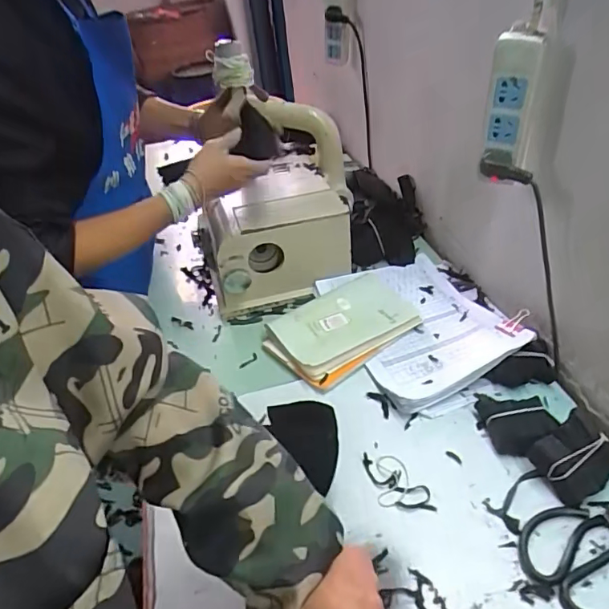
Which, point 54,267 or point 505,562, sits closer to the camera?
point 54,267

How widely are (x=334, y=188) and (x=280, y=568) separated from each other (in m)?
0.716

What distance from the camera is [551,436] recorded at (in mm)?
553

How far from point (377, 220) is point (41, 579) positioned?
3.079 feet

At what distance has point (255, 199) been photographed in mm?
877

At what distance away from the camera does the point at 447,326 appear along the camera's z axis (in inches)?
29.98

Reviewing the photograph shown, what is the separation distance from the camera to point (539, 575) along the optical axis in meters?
0.480

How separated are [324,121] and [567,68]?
1.543 ft

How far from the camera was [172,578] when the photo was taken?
0.512 meters

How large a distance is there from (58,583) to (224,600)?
0.330 meters

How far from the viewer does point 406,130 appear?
112.4cm

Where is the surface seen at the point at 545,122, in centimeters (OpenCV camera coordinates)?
(27.8, -21.1, 57.9)

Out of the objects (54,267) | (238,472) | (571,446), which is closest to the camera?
(54,267)

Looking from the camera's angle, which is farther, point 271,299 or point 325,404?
point 271,299

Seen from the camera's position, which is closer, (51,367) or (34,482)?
(34,482)

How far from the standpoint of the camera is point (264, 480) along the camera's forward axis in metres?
0.367

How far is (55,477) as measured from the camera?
0.207m

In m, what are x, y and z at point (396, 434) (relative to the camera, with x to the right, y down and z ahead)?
(0.116, 0.163, 0.627)

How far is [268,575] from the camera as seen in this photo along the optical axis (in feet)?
1.124

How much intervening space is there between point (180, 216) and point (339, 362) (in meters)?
0.306

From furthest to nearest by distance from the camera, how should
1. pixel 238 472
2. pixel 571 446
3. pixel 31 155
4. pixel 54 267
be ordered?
pixel 31 155 > pixel 571 446 > pixel 238 472 > pixel 54 267

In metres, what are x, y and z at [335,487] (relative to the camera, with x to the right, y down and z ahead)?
(0.035, 0.207, 0.565)

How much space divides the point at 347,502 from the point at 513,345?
0.310 m
